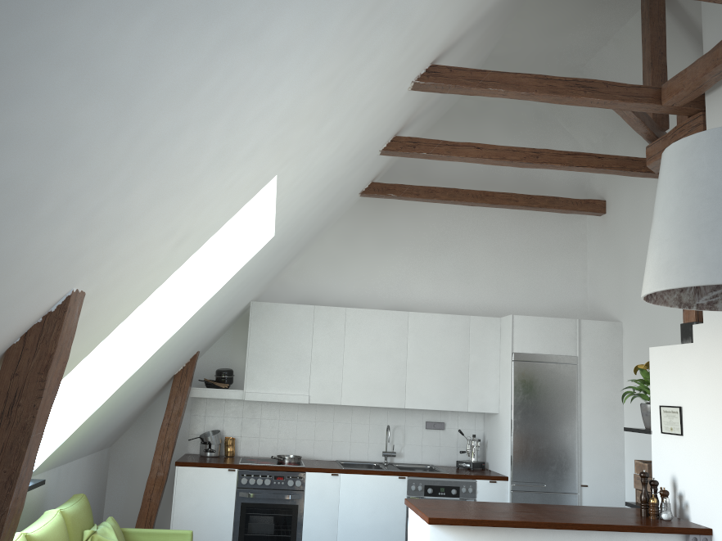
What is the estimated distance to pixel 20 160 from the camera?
1.44 m

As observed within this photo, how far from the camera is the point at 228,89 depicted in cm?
207

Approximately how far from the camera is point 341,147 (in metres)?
4.31

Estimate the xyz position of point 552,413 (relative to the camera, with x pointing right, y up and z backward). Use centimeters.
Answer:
(173, -129, -664)

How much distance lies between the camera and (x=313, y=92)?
9.29 feet

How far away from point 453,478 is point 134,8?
5762 millimetres

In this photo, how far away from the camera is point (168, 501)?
6844 millimetres

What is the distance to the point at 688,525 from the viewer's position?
4383mm

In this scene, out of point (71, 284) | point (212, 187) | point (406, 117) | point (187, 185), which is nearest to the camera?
point (71, 284)

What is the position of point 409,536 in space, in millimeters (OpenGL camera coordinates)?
(308, -1689, -4663)

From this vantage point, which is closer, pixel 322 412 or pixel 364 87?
pixel 364 87

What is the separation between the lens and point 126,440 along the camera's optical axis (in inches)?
271

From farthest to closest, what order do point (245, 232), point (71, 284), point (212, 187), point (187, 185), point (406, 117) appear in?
point (406, 117)
point (245, 232)
point (212, 187)
point (187, 185)
point (71, 284)

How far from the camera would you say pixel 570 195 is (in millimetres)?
7839

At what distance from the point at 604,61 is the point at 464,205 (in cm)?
185

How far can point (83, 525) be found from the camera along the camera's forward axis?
4435 mm

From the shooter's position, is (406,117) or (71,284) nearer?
(71,284)

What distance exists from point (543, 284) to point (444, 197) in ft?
4.78

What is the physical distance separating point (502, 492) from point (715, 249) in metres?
4.78

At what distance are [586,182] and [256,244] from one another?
444cm

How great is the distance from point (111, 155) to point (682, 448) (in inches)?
164

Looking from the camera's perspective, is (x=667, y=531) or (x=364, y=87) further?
(x=667, y=531)

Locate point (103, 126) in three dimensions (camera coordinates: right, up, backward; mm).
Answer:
(-581, 325, -1617)
